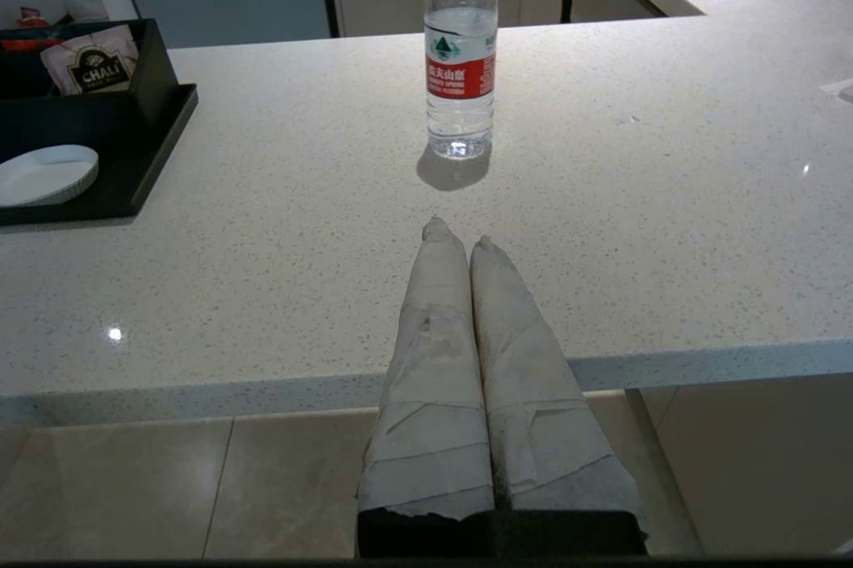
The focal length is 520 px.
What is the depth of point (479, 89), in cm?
45.1
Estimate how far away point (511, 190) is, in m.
0.457
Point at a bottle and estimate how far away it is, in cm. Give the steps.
Location: (469, 98)
Edges: (427, 79), (493, 79)
Apparent span = 493 - 427 = 66 px
True span ≈ 5.7 cm
Distance from the camera = focal length × true span / apparent span = 520 × 5.7 / 66 = 44.9 cm
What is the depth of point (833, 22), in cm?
70.3
